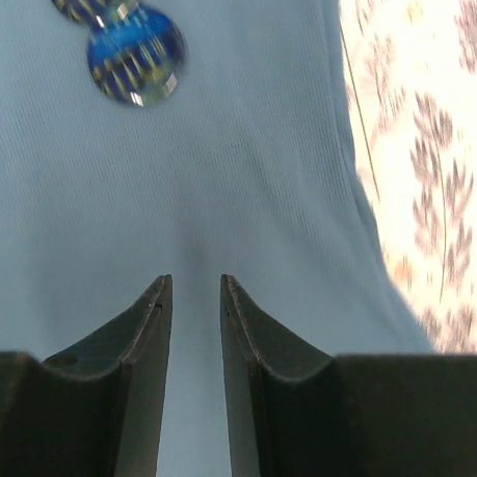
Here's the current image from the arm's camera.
Horizontal move in the image needed to bring the cloth at x=30, y=201 to the small blue disc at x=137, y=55: right.
The vertical direction in the picture that takes the small blue disc to the cloth at x=30, y=201 is down.
